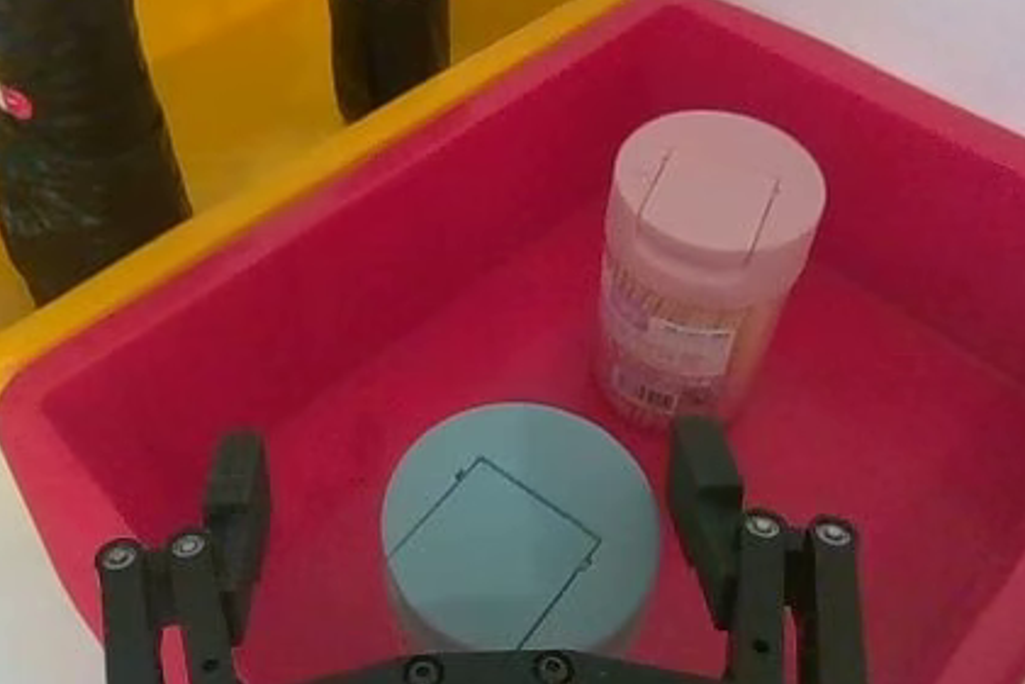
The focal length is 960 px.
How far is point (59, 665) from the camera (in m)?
0.237
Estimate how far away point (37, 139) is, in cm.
24.6
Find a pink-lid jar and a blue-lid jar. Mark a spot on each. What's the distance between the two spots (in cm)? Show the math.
Pink-lid jar: pixel (699, 268), depth: about 21.6 cm
Blue-lid jar: pixel (522, 556), depth: about 16.2 cm
Gap in the image plane: about 6.5 cm
Depth gap = 21.6 - 16.2 = 5.4 cm
Total distance = sqrt(gap in the image plane^2 + depth gap^2) = sqrt(6.5^2 + 5.4^2) = 8.5 cm
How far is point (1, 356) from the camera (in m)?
0.210
